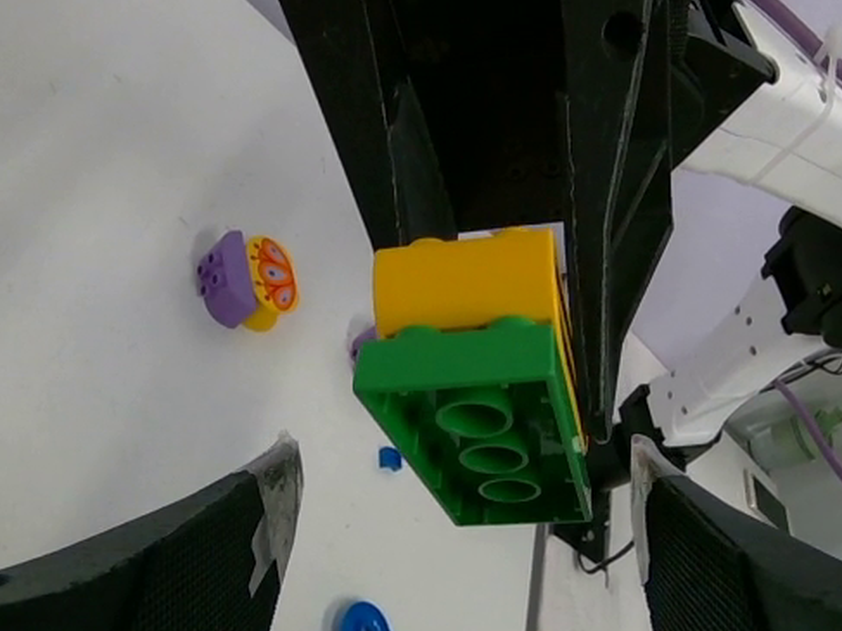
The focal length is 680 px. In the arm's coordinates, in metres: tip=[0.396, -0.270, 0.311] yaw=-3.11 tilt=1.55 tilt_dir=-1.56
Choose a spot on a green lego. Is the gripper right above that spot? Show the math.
Green lego: pixel (483, 420)
Going straight down, the gripper lands at: (461, 461)
Offset right in the picture: about -0.017 m (as if seen from straight overhead; perspective puts the point's pixel right of the landing spot)
Offset up in the picture: about -0.009 m (as if seen from straight overhead; perspective puts the point's pixel above the landing spot)
Picture right, in the arm's axes = (cos(yaw), sin(yaw)) = (cos(-3.11), sin(-3.11)) = (-1.000, -0.032)
Picture up, in the arm's axes = (-sin(yaw), cos(yaw)) = (0.032, -1.000)
Move = offset right * picture right + offset up * picture up = -0.017 * (-1.000, -0.032) + (-0.009) * (0.032, -1.000) = (0.017, 0.010) m
Goal = tip + move = (0.396, -0.270) + (0.017, 0.010) = (0.413, -0.260) m
Distance to move = sqrt(0.017^2 + 0.010^2) = 0.01972 m
Lined up (within 0.02 m)? 0.01972 < 0.02, so yes
